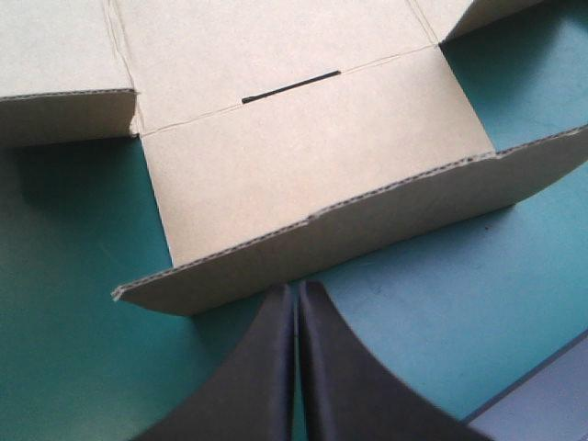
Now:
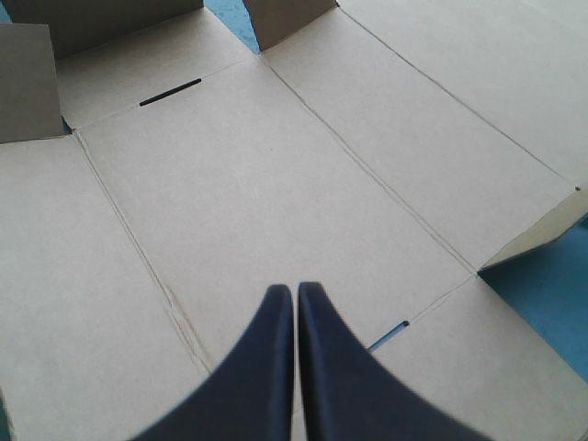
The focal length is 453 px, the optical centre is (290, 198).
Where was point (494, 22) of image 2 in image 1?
out of view
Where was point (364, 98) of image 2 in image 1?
out of view
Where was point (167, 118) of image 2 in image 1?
out of view
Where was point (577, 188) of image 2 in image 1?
out of view
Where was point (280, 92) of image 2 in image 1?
out of view
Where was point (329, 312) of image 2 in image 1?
on the gripper
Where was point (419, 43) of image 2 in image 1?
out of view
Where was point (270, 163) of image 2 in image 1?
out of view
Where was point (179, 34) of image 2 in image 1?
out of view
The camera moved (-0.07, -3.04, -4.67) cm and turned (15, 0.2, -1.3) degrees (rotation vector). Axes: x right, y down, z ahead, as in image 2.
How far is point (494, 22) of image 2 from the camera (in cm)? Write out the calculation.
Match in image 1: out of view, so can't triangulate
Estimated depth ≈ 46.2 cm
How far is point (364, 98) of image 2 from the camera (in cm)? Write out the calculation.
Match in image 1: out of view, so can't triangulate
Estimated depth ≈ 40.2 cm
